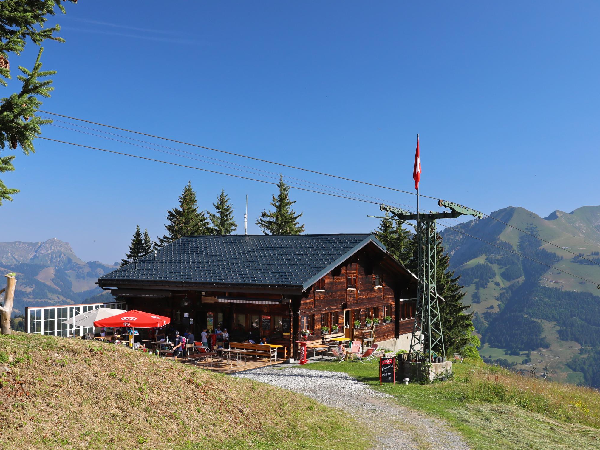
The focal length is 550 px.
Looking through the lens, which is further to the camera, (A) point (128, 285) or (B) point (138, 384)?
(A) point (128, 285)

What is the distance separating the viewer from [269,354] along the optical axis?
26041 mm

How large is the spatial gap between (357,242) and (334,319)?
14.7 ft

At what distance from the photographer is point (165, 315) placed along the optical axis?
30.3 meters

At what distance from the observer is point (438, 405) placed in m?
17.7

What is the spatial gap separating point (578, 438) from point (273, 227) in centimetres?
5174

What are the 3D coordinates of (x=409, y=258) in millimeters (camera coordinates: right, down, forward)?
(11392, 3495, 56581)

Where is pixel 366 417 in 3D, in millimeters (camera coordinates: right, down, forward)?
(1919, 5500, 15638)

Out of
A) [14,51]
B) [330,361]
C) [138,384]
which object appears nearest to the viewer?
[14,51]

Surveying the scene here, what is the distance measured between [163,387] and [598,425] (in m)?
13.9

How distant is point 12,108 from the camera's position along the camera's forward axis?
8.36 metres

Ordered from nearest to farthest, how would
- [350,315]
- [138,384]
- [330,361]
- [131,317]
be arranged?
[138,384]
[131,317]
[330,361]
[350,315]

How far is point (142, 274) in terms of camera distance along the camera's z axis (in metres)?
30.7

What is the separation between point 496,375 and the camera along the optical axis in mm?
22175

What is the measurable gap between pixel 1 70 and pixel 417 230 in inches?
695

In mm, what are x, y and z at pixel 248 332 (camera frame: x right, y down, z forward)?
(-2630, 5488, 28159)

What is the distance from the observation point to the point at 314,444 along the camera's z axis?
1253 centimetres

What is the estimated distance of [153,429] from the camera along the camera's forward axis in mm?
11910

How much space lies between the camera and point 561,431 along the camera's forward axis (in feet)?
50.7

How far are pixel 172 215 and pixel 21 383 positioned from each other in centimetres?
5802

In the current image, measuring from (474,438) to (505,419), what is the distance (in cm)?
310

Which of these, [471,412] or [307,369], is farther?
[307,369]

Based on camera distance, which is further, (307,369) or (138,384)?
(307,369)
